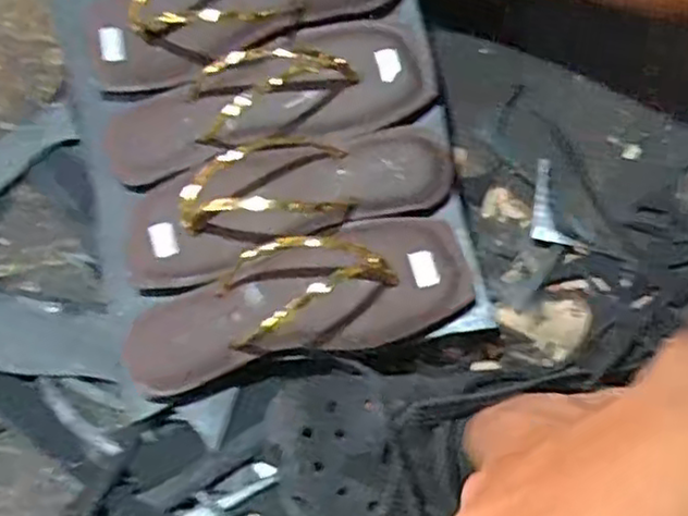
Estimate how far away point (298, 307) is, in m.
0.478
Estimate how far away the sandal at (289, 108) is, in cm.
56.1
